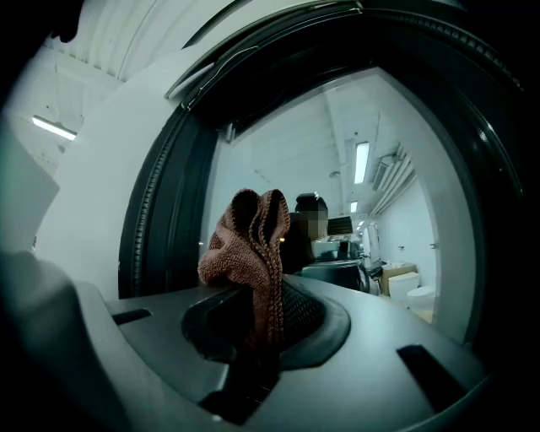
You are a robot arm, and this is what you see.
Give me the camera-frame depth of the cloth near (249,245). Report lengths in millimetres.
approx. 91 mm

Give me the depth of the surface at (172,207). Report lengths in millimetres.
approx. 316 mm

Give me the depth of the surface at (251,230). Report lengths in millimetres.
approx. 97 mm

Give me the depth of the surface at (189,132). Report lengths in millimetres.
approx. 378 mm

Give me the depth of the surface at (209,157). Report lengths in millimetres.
approx. 460 mm

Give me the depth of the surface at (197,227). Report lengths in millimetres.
approx. 379 mm

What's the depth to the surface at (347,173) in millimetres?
approx. 2341 mm

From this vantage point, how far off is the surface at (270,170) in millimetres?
approx. 2499 mm

